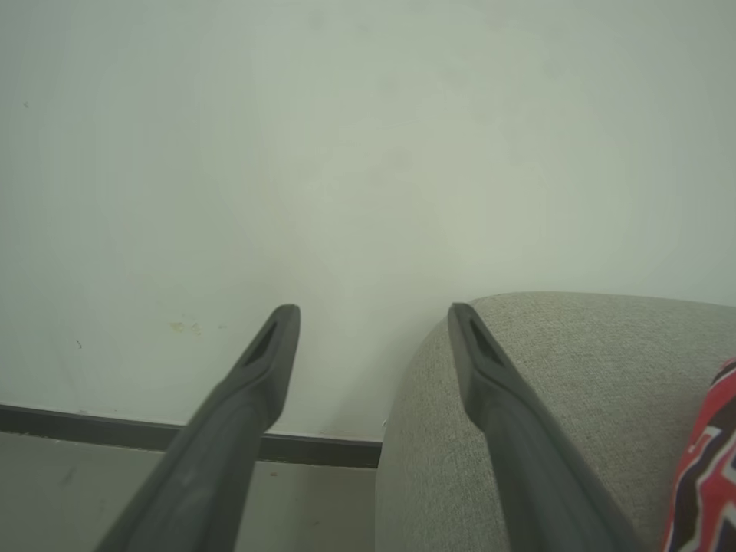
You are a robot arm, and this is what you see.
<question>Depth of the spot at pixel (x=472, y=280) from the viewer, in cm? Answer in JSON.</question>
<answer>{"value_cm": 37.1}</answer>
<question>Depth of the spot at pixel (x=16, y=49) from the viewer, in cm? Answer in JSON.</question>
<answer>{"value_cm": 30.7}</answer>
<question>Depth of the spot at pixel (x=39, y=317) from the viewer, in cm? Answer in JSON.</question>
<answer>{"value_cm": 42.3}</answer>
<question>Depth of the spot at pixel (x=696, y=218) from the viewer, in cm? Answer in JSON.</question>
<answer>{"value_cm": 32.7}</answer>
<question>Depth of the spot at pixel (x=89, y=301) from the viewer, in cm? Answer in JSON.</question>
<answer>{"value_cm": 41.0}</answer>
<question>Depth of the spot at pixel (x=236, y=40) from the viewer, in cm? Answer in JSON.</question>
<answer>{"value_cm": 29.6}</answer>
